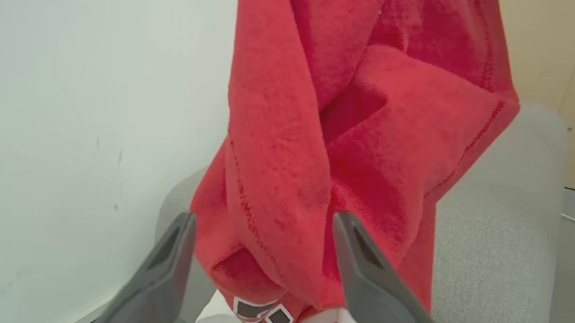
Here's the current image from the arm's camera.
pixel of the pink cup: not found
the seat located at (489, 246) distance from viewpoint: 42.8 cm
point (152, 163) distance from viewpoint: 67.5 cm
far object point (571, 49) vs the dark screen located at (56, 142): no dark screen visible
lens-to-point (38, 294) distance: 52.7 cm
